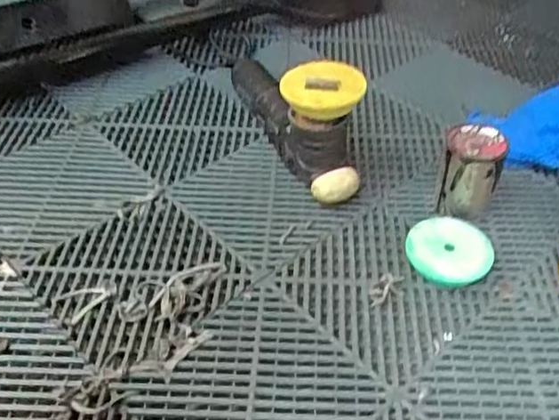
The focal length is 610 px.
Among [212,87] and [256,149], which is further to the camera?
[212,87]

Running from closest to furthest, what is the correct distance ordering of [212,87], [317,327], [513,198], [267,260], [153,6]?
[317,327]
[267,260]
[513,198]
[212,87]
[153,6]

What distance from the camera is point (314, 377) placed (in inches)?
23.51

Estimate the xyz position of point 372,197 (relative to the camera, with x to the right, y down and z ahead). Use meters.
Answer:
(0.122, -0.017, 0.793)

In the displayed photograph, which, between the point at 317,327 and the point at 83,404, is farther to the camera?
the point at 317,327

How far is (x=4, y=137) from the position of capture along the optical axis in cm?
89.9

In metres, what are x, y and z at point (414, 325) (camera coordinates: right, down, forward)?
(0.146, 0.125, 0.653)

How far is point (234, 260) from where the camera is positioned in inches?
27.96

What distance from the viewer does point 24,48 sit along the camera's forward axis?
3.566 feet

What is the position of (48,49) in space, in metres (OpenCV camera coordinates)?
(-0.389, -0.271, 1.056)

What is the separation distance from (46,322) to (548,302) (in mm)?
547

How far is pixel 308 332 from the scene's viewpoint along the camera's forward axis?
25.03 inches

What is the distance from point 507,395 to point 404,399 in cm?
10.2

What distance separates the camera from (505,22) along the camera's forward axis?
1.13 m

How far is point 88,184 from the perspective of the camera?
814 mm

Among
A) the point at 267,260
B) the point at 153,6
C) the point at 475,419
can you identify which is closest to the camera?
the point at 475,419

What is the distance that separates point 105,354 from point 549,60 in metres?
0.93

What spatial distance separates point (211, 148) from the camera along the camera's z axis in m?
0.90

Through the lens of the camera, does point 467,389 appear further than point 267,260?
No

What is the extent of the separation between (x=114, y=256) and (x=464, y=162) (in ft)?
1.39

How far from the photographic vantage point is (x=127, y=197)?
0.80 m

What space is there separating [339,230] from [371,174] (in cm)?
13.1

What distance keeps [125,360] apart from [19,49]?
27.70 inches
